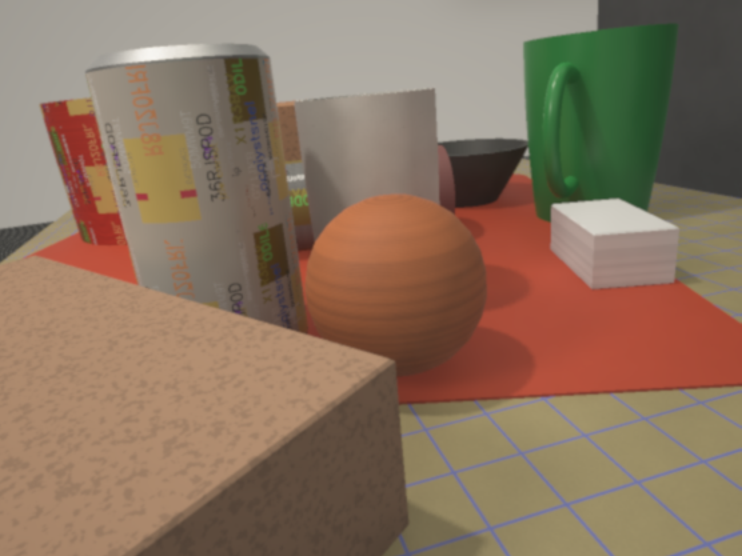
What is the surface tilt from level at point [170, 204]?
90 deg

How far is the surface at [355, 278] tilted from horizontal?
63 deg

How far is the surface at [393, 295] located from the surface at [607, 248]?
139 mm

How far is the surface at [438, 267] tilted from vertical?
26 deg

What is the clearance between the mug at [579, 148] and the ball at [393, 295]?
137 mm

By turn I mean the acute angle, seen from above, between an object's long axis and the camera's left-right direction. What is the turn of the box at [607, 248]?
89 deg

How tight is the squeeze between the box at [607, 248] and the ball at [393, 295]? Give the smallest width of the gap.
79 mm

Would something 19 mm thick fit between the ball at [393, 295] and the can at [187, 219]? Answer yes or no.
No

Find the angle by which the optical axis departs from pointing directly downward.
70 deg

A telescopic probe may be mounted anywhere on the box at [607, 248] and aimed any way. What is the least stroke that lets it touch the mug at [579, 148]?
20 mm

